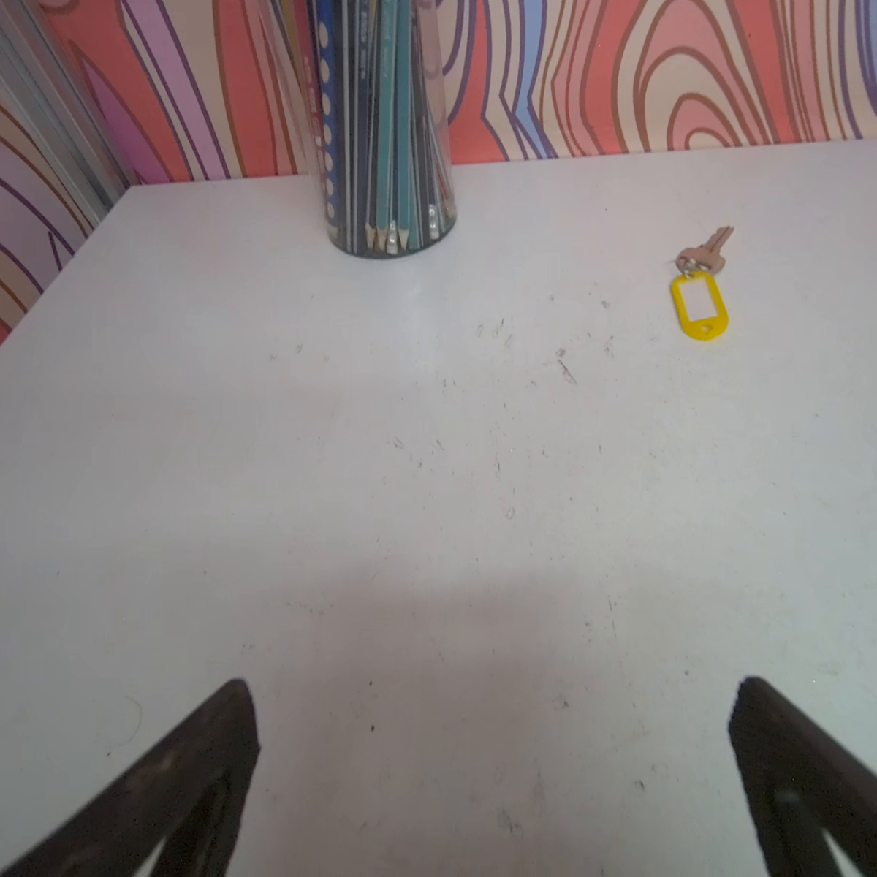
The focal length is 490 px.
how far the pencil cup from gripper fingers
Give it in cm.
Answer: Approx. 26.3 cm.
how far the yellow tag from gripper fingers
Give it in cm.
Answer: Approx. 21.8 cm.
